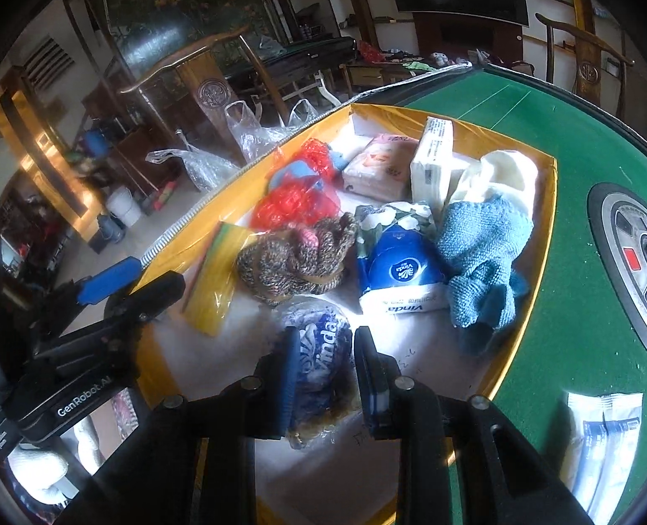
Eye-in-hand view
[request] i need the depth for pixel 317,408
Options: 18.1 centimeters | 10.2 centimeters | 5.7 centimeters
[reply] 10.2 centimeters
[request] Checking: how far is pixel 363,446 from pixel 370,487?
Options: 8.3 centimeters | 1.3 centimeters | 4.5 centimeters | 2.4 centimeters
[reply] 2.4 centimeters
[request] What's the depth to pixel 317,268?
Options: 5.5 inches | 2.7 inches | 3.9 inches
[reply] 5.5 inches
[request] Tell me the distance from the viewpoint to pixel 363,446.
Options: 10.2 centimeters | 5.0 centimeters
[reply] 10.2 centimeters
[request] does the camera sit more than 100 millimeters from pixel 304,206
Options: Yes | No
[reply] Yes
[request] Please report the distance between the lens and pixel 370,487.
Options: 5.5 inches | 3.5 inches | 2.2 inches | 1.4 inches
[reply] 3.5 inches
